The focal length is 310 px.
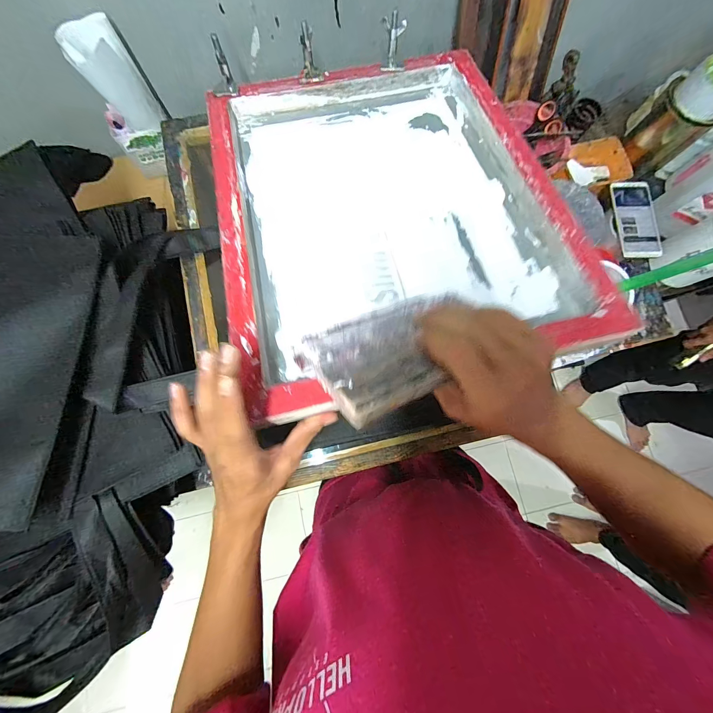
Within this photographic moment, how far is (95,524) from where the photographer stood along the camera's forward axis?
37.8cm

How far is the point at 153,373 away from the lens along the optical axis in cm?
41.6

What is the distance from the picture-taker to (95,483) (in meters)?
0.383

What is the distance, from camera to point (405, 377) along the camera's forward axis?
8.12 inches

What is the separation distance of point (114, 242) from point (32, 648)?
18.51 inches

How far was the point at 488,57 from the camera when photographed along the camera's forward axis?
1.842 feet

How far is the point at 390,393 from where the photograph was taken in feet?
0.646

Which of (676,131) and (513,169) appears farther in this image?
(676,131)

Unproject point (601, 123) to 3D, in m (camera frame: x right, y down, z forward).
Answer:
(0.536, -0.511, 0.686)

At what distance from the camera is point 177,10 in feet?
1.579

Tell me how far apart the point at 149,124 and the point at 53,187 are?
0.239 m

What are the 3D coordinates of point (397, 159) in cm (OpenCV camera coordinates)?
(6.0, -28.8, 45.8)

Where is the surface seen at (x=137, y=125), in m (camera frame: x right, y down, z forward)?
(-0.386, -0.408, 0.553)

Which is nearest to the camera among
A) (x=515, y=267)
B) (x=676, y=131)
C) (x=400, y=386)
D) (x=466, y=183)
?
(x=400, y=386)

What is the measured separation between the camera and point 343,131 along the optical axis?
474 millimetres

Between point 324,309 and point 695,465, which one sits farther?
point 695,465

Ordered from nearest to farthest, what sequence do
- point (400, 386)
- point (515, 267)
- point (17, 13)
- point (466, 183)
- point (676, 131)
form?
point (400, 386)
point (515, 267)
point (466, 183)
point (17, 13)
point (676, 131)

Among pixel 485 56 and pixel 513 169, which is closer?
pixel 513 169

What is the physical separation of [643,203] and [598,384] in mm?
902

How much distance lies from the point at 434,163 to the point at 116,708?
216.6cm

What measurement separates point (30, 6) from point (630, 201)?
1.063 m

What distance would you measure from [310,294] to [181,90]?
522 millimetres

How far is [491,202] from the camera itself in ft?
1.364
